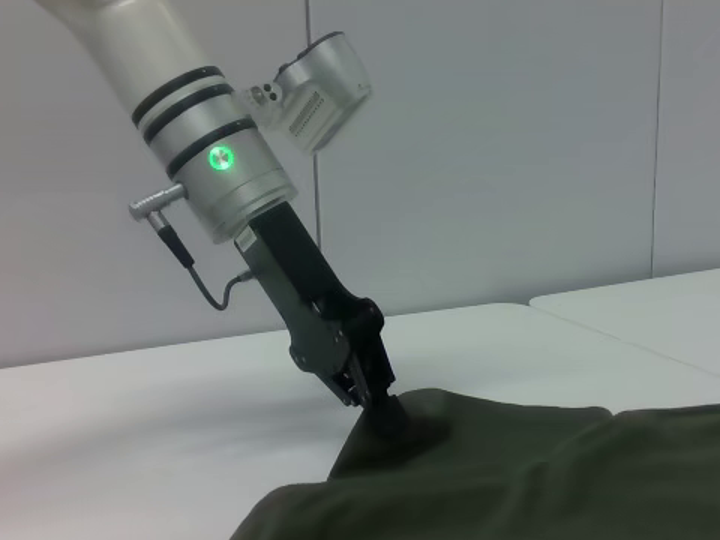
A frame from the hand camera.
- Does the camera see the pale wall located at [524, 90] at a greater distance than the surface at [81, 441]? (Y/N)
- Y
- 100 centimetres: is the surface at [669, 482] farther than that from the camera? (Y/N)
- N
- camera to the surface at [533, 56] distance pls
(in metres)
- Measured from the camera, the surface at [533, 56] is 0.905 metres away.
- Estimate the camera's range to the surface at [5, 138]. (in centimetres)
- The surface at [5, 138] sits 75.0 centimetres from the camera.
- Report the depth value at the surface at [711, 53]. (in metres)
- The distance between the lens and the surface at [711, 53] is 0.983 metres.
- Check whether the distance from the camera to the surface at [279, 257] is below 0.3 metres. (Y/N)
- N
